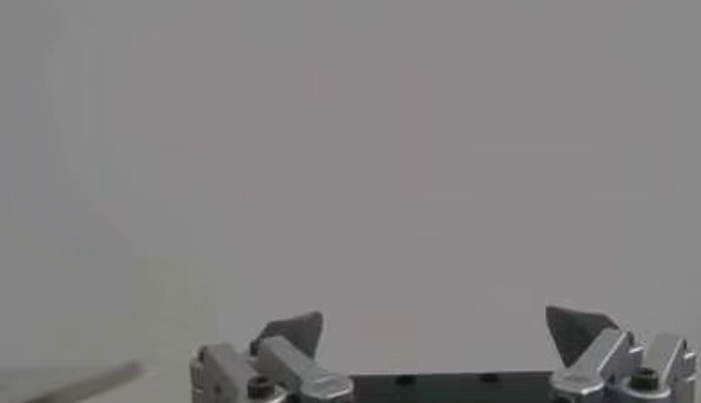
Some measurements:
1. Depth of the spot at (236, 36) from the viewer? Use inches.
24.4
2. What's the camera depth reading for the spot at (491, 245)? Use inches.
22.9
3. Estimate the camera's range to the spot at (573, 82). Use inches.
23.4
